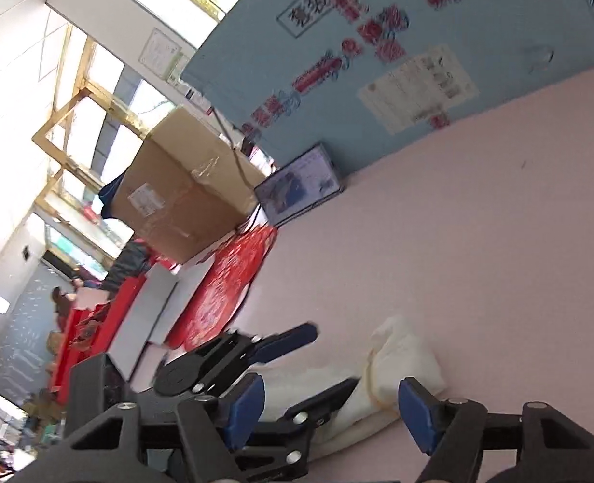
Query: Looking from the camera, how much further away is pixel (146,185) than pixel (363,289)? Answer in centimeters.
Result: 46.6 cm.
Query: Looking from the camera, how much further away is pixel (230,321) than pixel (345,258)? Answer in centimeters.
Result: 12.7 cm.
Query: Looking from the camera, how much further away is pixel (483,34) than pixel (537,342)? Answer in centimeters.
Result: 13.2 cm.
